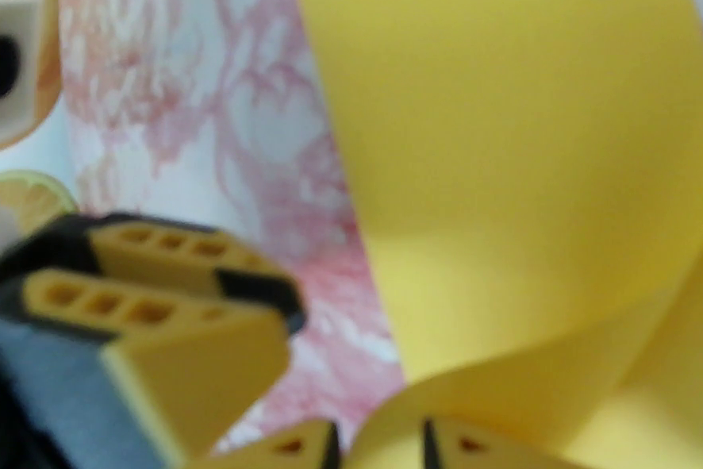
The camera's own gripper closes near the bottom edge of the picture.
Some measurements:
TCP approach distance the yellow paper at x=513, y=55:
4 centimeters
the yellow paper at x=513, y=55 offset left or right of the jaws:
Right: 2 centimeters
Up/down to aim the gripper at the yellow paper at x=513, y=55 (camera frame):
Up
